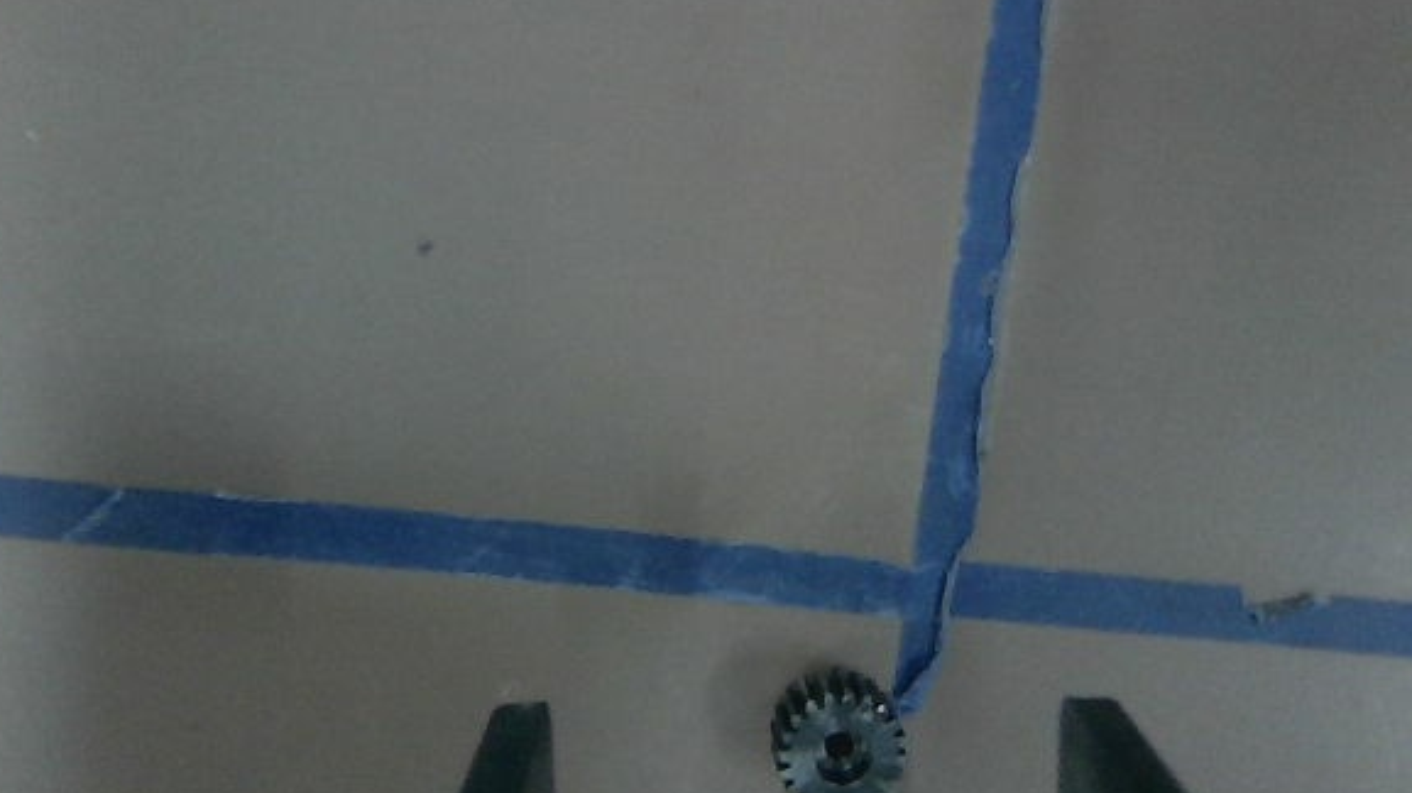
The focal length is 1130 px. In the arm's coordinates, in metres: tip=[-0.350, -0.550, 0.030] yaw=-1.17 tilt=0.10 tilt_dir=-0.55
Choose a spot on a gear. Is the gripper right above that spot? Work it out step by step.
Gear: pixel (835, 723)
Where the gripper would land: (770, 662)
Offset right in the picture ~ 0.009 m
Offset up in the picture ~ -0.008 m
Picture right, in the arm's axes = (cos(yaw), sin(yaw)) = (cos(-1.17), sin(-1.17)) = (0.390, -0.921)
Picture up, in the arm's axes = (-sin(yaw), cos(yaw)) = (0.921, 0.390)
Move = offset right * picture right + offset up * picture up = 0.009 * (0.390, -0.921) + (-0.008) * (0.921, 0.390) = (-0.004, -0.011) m
Target = tip + move = (-0.350, -0.550) + (-0.004, -0.011) = (-0.354, -0.561) m
Distance to move = sqrt((-0.004)**2 + (-0.011)**2) = 0.012 m
Lined up (within 0.02 m)? 0.012 < 0.02, so yes
